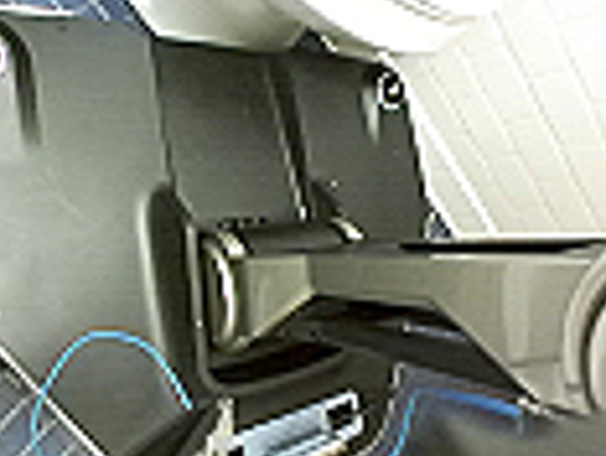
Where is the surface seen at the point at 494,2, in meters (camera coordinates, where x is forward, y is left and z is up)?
(0.568, -0.229, 0.270)

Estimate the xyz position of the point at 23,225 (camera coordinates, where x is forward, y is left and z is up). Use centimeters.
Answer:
(41.4, 25.6, 0.2)

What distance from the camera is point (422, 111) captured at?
1069mm

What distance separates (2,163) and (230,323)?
25.7 centimetres

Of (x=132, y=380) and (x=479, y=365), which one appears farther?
(x=132, y=380)

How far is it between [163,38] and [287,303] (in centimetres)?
39.9

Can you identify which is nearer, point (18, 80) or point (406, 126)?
point (18, 80)

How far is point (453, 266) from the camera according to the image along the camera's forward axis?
10.19 inches

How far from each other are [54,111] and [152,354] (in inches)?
10.26

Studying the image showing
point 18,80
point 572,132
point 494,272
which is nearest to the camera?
point 494,272

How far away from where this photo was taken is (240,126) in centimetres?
61.0

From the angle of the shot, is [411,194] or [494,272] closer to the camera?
[494,272]

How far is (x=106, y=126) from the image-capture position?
0.476 metres

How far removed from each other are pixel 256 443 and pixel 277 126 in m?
0.400

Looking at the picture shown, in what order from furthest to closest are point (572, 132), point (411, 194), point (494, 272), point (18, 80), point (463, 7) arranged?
point (572, 132)
point (411, 194)
point (463, 7)
point (18, 80)
point (494, 272)

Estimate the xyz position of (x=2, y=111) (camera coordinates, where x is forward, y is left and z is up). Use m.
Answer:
(0.422, 0.280, 0.109)

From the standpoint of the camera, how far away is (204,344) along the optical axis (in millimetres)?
459

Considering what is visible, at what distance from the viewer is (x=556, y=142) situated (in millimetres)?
936

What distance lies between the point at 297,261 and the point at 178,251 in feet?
0.501

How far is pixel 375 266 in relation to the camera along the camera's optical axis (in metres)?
0.310

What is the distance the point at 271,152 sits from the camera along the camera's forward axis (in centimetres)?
62.5

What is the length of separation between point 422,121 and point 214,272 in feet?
2.607

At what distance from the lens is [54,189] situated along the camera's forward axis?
0.436 metres
